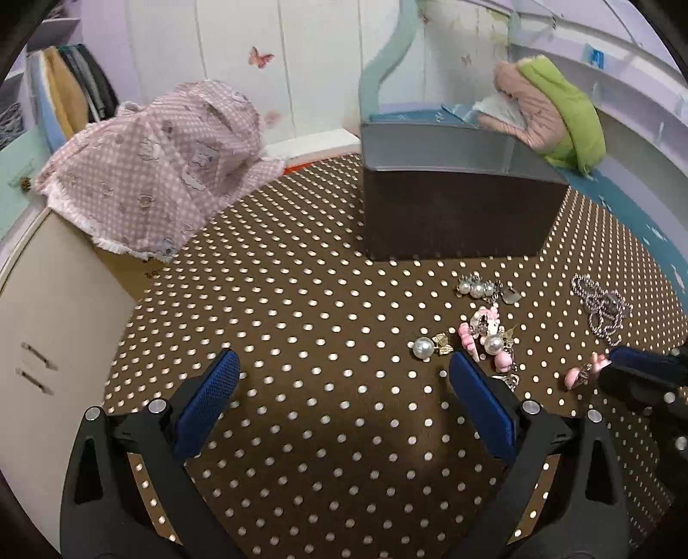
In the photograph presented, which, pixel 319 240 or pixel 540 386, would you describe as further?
pixel 319 240

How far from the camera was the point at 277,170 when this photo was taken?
1058 mm

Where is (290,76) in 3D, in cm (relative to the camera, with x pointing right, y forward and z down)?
(-27.3, 102.4, -100.8)

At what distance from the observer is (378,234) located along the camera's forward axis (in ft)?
0.54

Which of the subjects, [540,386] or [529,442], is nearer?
[529,442]

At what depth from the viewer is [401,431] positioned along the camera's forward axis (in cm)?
10.7

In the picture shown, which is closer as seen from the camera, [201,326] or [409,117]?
[201,326]

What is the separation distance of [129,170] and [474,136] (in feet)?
2.42

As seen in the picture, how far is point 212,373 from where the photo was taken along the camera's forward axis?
0.09 meters

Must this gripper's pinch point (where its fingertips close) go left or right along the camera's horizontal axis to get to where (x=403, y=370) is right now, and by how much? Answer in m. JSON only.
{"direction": "right", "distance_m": 0.030}

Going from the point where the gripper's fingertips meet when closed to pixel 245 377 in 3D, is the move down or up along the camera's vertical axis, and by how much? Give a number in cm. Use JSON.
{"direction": "down", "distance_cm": 2.0}

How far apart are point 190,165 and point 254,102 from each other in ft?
2.36

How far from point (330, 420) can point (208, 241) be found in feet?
0.60

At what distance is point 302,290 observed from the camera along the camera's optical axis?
170 mm

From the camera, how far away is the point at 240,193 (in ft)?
3.28

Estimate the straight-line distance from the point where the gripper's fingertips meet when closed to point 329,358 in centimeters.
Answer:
1.4

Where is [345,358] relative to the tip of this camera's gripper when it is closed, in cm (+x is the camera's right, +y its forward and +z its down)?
(0.1, 0.5, 0.8)

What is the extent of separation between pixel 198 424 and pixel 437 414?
10.4 centimetres

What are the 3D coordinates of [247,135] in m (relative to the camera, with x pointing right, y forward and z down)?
(-0.393, 0.905, -0.571)

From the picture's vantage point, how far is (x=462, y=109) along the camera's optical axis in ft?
4.09

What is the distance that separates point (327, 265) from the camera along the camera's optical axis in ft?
0.60

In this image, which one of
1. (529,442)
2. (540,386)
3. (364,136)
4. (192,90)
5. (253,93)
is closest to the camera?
(529,442)

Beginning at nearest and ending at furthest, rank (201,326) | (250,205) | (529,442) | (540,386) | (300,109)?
1. (529,442)
2. (540,386)
3. (201,326)
4. (250,205)
5. (300,109)

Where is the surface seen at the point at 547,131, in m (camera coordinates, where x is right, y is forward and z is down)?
(0.911, 0.780, -0.651)

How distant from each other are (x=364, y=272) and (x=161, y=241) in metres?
0.74

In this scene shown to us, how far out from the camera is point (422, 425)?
0.11 m

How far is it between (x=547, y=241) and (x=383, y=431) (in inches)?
8.09
